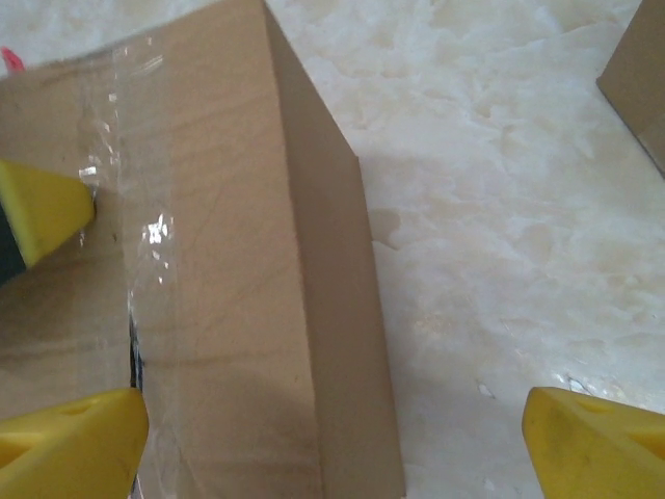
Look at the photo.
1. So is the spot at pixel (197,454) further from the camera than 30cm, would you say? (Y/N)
N
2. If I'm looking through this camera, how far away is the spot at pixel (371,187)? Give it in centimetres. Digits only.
29.6
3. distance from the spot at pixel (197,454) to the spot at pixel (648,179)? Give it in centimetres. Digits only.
28.4
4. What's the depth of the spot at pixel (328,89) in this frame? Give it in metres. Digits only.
0.320
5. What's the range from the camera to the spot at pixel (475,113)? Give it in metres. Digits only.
0.283
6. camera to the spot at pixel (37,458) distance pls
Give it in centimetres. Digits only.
6.4
